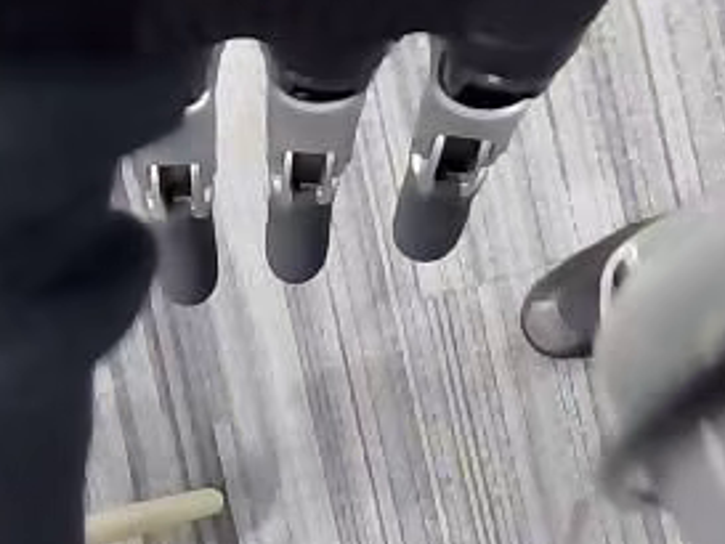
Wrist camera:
Q1. So how far is the point at (628, 144) from the point at (718, 110), in inches?
A1. 2.3 inches

Q2. So how far is the point at (665, 25) from the point at (314, 417), in inches?
A2. 15.4 inches

Q3. So how far is the point at (492, 232) from the point at (189, 155), in inches?
A3. 20.3 inches

Q4. Tell me the distance from the viewpoint to the point at (628, 144). Give it in inches.
A4. 23.2 inches

Q5. How far away from the viewer does the point at (665, 25) sit, in inches?
A5. 22.9 inches

Q6. Compare the point at (718, 110) with the point at (189, 155): which one is closer to the camera?
A6. the point at (189, 155)

